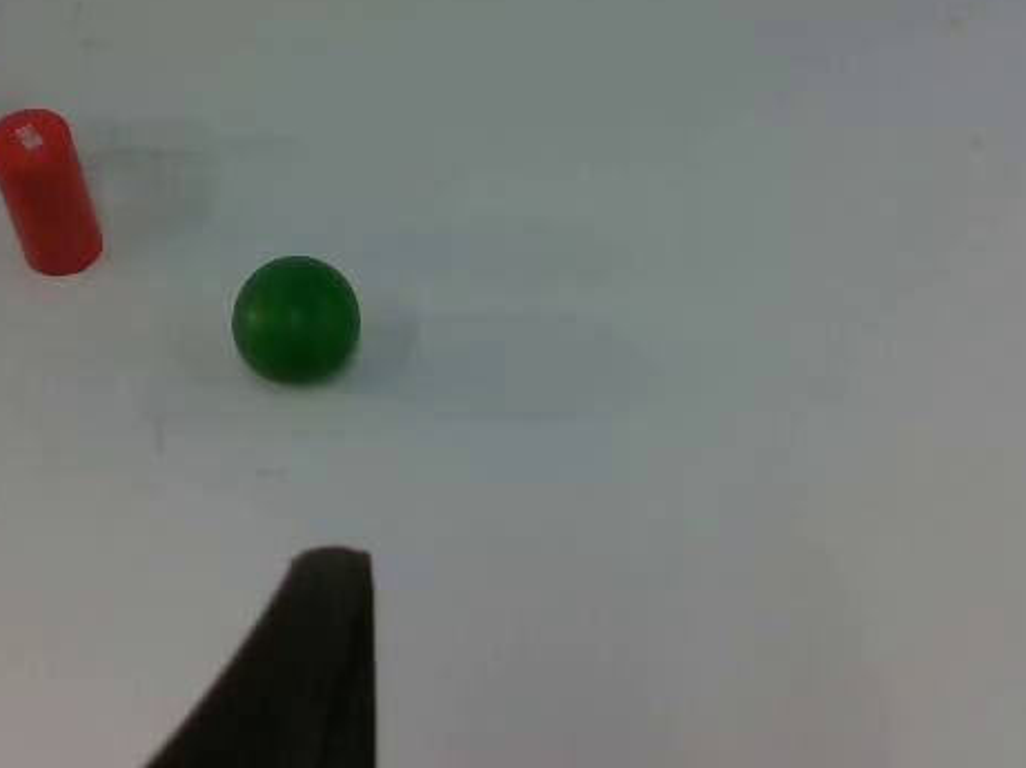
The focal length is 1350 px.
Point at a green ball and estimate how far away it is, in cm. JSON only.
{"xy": [297, 319], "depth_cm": 45.0}
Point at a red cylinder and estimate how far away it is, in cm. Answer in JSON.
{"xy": [43, 190], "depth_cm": 46.9}
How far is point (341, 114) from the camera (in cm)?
56.0
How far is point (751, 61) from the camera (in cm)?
58.2
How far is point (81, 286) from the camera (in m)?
0.500
